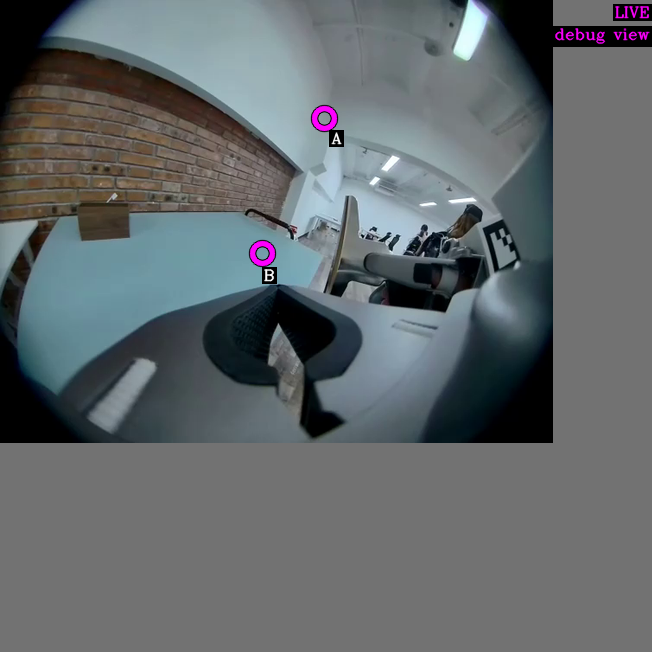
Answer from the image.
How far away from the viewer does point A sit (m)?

1.563

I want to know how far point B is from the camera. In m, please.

0.581

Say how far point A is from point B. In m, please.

2.071

